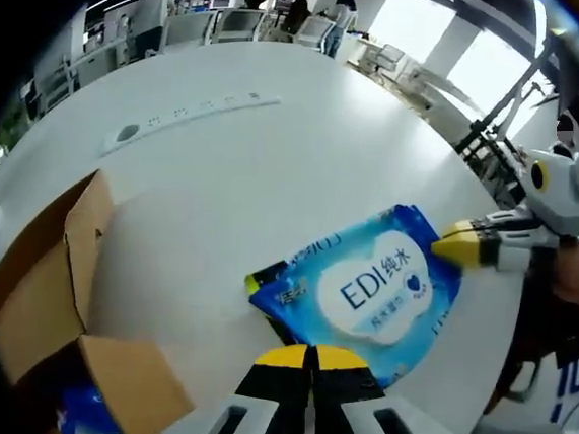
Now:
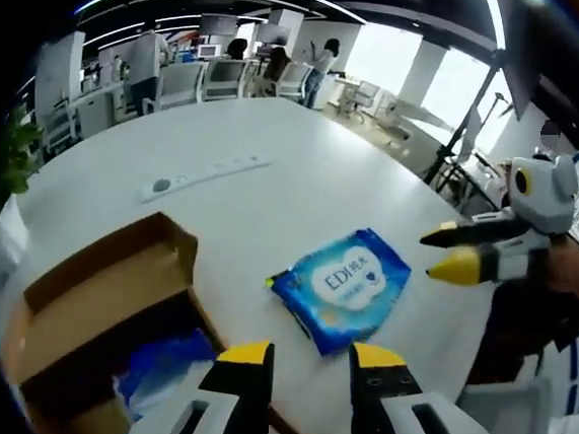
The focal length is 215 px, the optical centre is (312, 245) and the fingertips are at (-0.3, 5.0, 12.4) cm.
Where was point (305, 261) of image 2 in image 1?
[311, 253]
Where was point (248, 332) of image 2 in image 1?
[214, 368]
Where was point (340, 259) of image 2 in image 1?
[368, 252]
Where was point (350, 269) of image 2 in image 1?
[383, 270]
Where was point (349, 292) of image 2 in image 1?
[380, 312]
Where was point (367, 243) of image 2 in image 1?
[408, 227]
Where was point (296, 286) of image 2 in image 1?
[290, 302]
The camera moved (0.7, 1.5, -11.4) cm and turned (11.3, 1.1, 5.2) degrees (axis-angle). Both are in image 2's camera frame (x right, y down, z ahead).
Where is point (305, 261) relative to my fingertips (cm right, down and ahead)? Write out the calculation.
In image 1: (311, 253)
Lens distortion: small
Corrected for the turn = (311, 253) rotated by (-11.3, -1.1, -5.2) degrees = (309, 297)
Parallax in y = 297 − 261 = 36 px
Pixels from centre = 297 − 245 = 52 px
Depth = (focal length × move down − pixels from centre × move ahead) ÷ parallax = (215 × 1.5 − 52 × (-11.4)) ÷ 36 = (322.5 − (-592.8)) ÷ 36 = 915.3 ÷ 36 = 25.4 cm
Right of the camera = (x − centre x) × depth ÷ focal length = (305 − 312) × 25.4 ÷ 215 = -0.8 cm
Down from the camera = (y − centre y) × depth ÷ focal length = (261 − 245) × 25.4 ÷ 215 = 1.9 cm
Offset = (right, down, depth) − fingertips = (-0.8, 1.9, 25.4) − (-0.3, 5.0, 12.4) = (-0.5, -3.1, 13.0) cm
Is that point where the fingertips would close? no
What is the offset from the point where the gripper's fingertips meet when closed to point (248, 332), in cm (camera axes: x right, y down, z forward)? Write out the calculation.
In image 1: (214, 368)
Lens distortion: too large to triangulate
Estimated depth ≈ 22.1 cm
Right of the camera ≈ -7.1 cm
Down from the camera ≈ 9.8 cm
Offset = (right, down, depth) − fingertips = (-7.1, 9.8, 22.1) − (-0.3, 5.0, 12.4) = (-6.8, 4.8, 9.7) cm
Is that point where the fingertips would close? no
